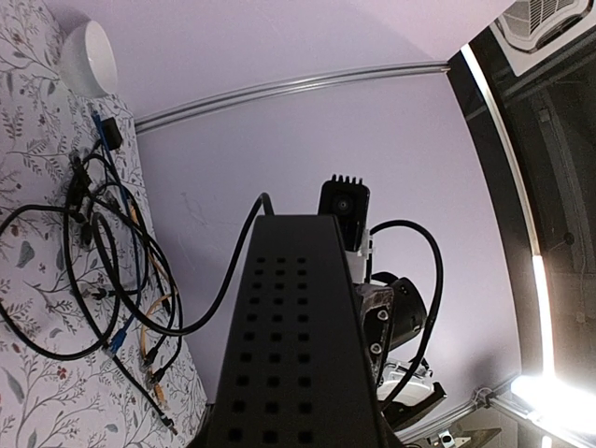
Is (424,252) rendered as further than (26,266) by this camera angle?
Yes

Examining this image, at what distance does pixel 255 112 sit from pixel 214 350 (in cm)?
60.2

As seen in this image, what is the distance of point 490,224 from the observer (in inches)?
33.74

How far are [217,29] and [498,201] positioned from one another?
7.777 ft

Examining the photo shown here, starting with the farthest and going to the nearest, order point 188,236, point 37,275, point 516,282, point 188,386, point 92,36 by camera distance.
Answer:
point 516,282, point 188,236, point 188,386, point 92,36, point 37,275

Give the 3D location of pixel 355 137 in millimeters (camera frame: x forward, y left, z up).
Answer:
(814, -153, 230)

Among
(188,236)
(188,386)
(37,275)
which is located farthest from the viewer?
(188,236)

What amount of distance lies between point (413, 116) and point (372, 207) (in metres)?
0.307

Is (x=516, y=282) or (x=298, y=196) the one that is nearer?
(x=298, y=196)

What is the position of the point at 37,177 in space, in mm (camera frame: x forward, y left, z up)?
(261, 279, 49)

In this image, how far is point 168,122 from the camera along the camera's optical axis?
2.438 feet

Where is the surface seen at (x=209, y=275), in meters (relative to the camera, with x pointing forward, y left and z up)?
(0.735, 0.211, -0.123)

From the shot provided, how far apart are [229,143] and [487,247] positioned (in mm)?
797

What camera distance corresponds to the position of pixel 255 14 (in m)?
0.482

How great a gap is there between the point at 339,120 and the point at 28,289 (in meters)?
0.773

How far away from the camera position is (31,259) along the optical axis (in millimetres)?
225

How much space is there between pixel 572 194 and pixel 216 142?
7.752 ft

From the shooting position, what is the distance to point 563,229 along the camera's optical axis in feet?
5.978

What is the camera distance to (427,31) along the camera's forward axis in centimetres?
65.4

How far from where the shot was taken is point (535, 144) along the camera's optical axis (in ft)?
6.281

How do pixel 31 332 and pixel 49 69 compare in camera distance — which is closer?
pixel 31 332

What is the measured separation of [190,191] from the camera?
2.445 feet

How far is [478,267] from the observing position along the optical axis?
2.746 feet
